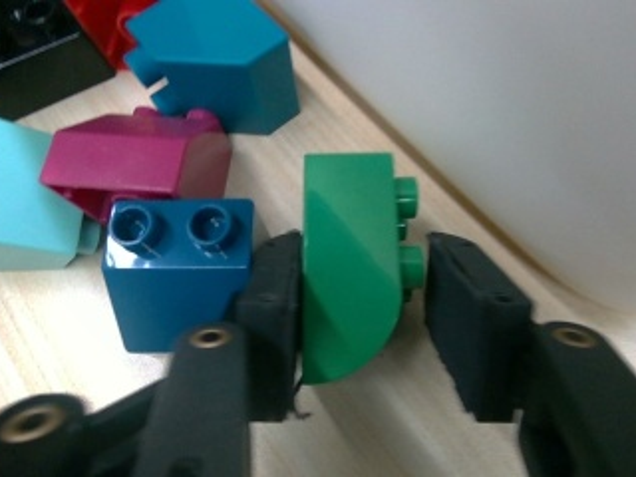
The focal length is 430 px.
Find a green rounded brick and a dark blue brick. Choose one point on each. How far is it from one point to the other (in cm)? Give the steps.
Green rounded brick: pixel (350, 269), depth ≈ 7.6 cm
Dark blue brick: pixel (175, 273), depth ≈ 7.4 cm
Gap in the image plane ≈ 3.0 cm
Depth gap = 7.6 - 7.4 = 0.2 cm
Total distance = √(gap in the image plane² + depth gap²) = √(3.0² + 0.2²) = 3.0 cm
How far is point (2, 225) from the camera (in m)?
0.10
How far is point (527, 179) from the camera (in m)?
0.09
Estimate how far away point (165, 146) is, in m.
0.10
